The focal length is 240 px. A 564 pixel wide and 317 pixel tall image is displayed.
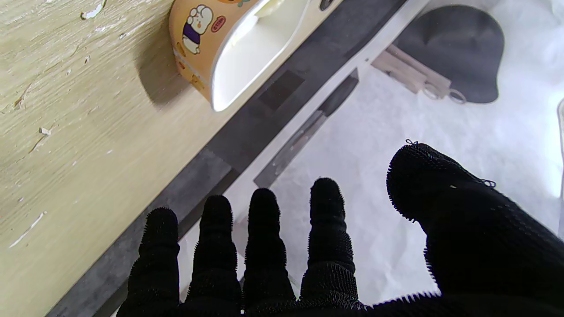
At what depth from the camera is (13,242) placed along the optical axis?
0.660ft

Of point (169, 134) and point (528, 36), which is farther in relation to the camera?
point (528, 36)

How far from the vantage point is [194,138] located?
417mm

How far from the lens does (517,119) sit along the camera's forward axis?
2.119 feet

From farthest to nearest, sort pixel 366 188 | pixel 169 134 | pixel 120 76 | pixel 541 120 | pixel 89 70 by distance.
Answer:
pixel 541 120 → pixel 366 188 → pixel 169 134 → pixel 120 76 → pixel 89 70

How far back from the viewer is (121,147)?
9.75 inches

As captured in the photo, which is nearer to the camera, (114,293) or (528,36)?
(114,293)

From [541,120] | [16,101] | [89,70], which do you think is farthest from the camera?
[541,120]

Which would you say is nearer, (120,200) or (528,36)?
(120,200)

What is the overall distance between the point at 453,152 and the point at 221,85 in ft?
1.992

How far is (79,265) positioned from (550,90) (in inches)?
46.47

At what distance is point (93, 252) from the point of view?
0.360 m

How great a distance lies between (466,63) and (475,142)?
26.7 centimetres

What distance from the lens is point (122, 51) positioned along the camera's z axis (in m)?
0.171

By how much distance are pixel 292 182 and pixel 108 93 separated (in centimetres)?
38.5

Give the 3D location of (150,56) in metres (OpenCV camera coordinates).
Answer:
(-0.102, -0.085, 0.198)

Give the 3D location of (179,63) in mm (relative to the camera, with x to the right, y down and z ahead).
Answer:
(-89, -92, 228)

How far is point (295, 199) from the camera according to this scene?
504 mm

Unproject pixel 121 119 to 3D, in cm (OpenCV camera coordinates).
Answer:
(-13.9, -3.7, 21.9)

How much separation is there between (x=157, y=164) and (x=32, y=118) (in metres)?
0.211

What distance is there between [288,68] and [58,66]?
0.537 meters

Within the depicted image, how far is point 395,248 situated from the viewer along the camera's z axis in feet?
1.582

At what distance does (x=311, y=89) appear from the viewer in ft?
1.990
